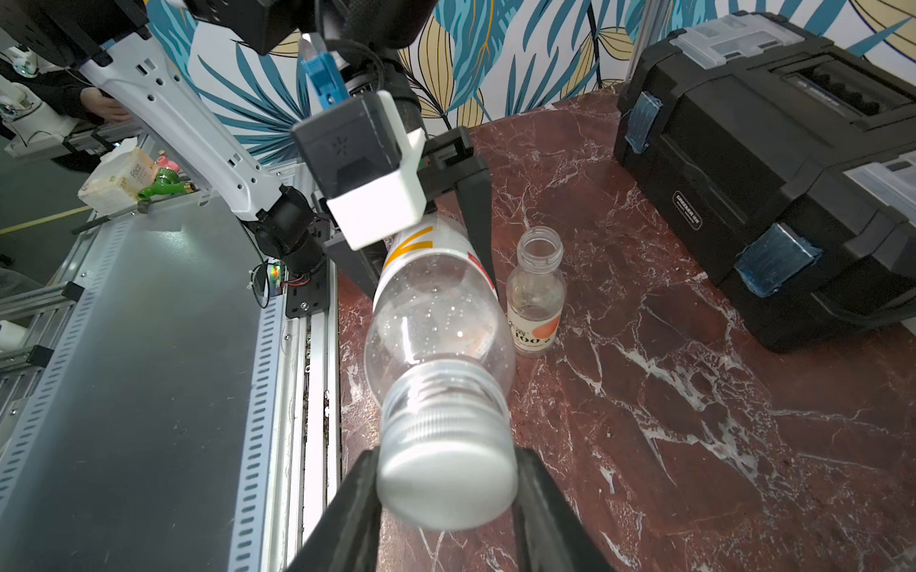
To put the white cap at pixel <446, 483> at the bottle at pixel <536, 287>, which way in the frame must it move? Select up or down.
A. up B. down
Answer: A
is the bottle less than 90 millimetres across
A. No B. Yes
Answer: B
To be at the white cap at pixel <446, 483>, must the bottle go farther from the camera or closer to it?
A. closer B. farther
Answer: A
